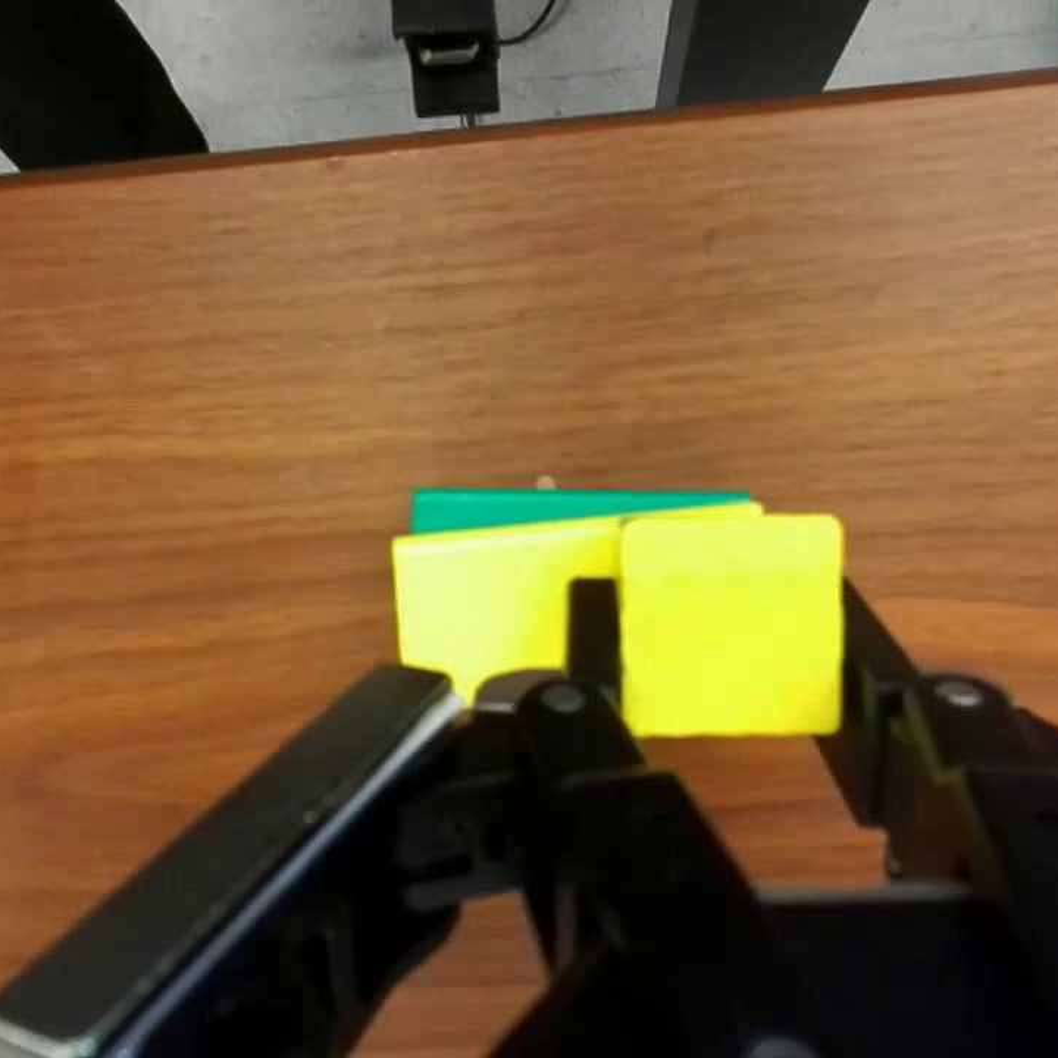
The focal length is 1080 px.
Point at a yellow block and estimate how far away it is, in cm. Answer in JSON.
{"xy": [731, 612], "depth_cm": 14.8}
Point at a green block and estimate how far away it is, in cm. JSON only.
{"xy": [450, 509], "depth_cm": 21.4}
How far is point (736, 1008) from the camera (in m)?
0.074
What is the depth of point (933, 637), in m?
0.225
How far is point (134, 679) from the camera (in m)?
0.236
